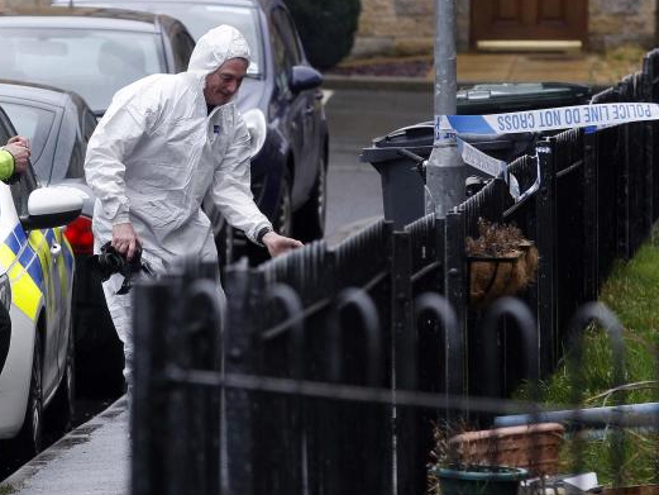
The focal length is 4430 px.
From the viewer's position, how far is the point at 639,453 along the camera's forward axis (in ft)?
44.1

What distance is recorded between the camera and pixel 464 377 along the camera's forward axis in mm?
14707

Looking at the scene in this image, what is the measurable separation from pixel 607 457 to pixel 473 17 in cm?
3762

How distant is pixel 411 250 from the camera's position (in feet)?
41.2

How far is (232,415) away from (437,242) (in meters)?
6.17

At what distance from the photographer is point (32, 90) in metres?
21.9

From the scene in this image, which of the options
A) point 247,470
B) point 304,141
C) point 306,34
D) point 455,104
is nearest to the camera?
point 247,470

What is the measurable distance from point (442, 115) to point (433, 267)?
6175 mm

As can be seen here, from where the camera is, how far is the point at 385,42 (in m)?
50.7

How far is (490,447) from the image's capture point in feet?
40.7

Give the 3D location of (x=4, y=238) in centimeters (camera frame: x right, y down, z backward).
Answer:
(-132, -4, -1794)

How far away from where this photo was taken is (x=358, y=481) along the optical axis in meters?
10.4

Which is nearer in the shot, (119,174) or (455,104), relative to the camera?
(119,174)

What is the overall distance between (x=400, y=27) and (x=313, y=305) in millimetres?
41186

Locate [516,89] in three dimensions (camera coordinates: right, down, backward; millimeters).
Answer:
(966, -816, -22898)

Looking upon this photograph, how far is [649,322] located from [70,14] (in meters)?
7.62

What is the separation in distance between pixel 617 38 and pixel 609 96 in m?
27.4

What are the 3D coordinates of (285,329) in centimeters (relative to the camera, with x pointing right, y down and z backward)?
(-9, 16, -885)

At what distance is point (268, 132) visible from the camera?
26258 millimetres

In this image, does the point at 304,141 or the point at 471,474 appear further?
the point at 304,141

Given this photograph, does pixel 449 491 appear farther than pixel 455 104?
No

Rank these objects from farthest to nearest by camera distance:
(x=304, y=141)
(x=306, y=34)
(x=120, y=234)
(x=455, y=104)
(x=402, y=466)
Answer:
(x=306, y=34) > (x=304, y=141) > (x=455, y=104) > (x=120, y=234) > (x=402, y=466)

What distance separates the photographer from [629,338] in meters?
17.7
